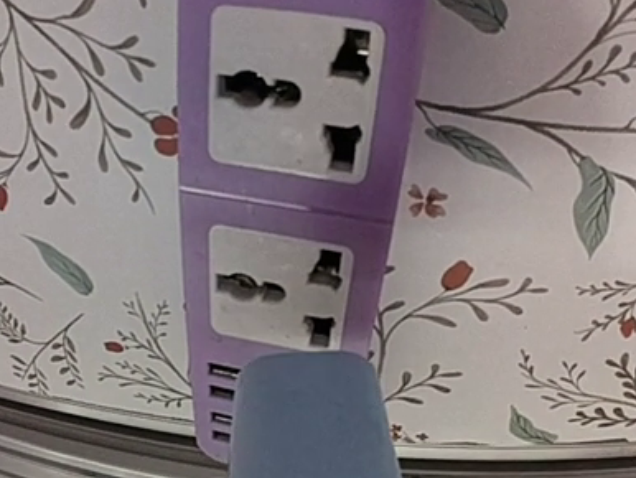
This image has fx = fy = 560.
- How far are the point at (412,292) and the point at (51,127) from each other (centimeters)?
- 12.0 centimetres
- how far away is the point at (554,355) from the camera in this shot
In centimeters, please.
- Close to 17.0 centimetres.
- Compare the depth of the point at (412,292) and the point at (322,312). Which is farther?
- The point at (412,292) lies farther out.
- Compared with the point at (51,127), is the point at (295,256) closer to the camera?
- yes
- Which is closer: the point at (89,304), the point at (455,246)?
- The nearer one is the point at (455,246).
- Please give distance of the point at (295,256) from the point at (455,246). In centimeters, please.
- Somewhere around 5.1 centimetres.
